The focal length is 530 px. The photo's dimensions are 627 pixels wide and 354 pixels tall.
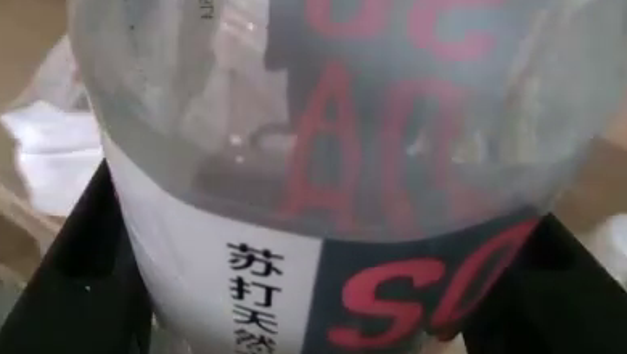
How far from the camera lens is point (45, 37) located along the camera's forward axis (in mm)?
674

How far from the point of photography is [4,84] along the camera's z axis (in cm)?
62.0

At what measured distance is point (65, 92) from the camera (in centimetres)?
57.4

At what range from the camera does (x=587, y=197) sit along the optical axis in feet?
2.03

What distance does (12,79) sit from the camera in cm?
62.4

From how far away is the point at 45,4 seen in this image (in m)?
0.71
